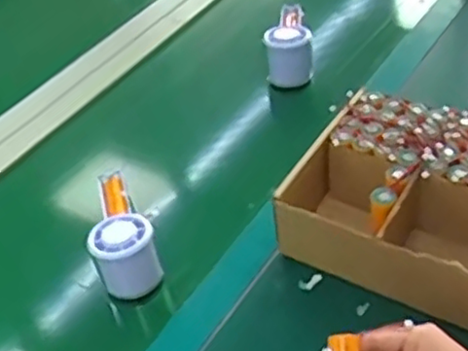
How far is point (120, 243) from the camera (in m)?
0.619
